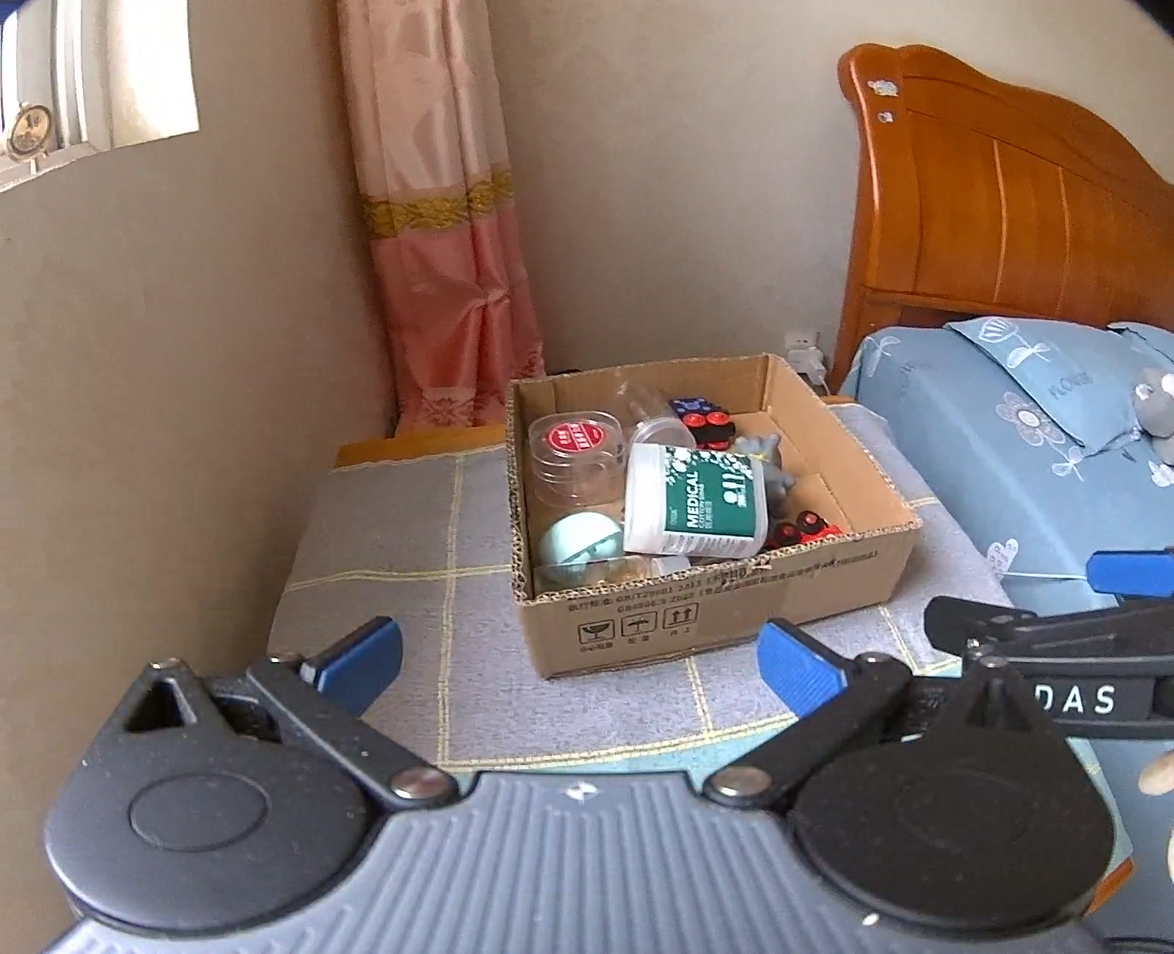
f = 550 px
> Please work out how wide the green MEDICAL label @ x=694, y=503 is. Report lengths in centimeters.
about 5.4 centimeters
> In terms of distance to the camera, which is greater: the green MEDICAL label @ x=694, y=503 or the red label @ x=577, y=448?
the red label
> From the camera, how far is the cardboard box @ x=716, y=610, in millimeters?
about 302 millimeters
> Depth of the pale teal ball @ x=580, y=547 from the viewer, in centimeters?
about 35.1 centimeters
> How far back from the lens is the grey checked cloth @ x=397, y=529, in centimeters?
about 42.7 centimeters
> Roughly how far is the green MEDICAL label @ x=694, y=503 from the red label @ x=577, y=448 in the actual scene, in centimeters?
about 12.5 centimeters
